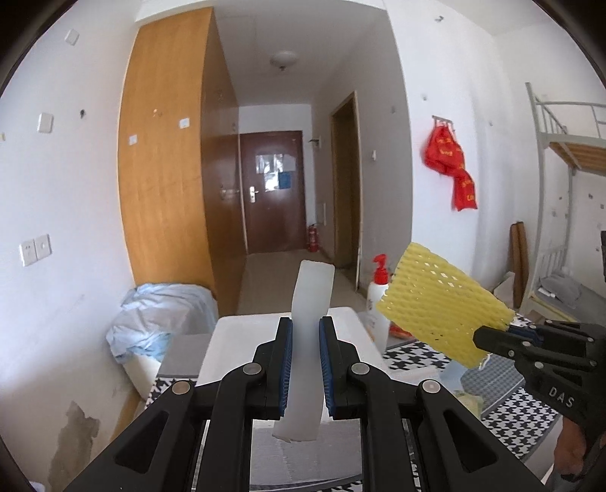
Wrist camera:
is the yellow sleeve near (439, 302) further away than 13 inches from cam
no
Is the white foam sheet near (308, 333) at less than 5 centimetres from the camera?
no
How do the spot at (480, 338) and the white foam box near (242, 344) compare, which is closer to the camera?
the spot at (480, 338)
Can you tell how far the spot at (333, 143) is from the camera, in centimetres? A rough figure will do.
about 254 centimetres
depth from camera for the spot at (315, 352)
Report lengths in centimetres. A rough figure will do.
about 11 centimetres
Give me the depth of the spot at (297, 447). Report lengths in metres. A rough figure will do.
about 0.15 metres
